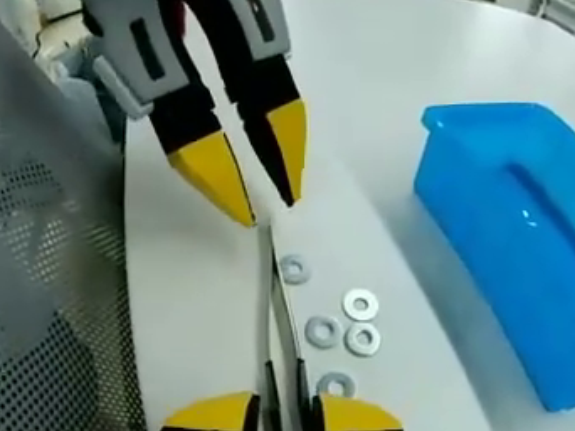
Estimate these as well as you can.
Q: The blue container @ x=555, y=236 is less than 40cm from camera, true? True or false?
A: true
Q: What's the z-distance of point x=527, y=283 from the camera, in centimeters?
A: Somewhere near 12.7cm.
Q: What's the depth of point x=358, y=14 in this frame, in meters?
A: Its depth is about 0.458m.
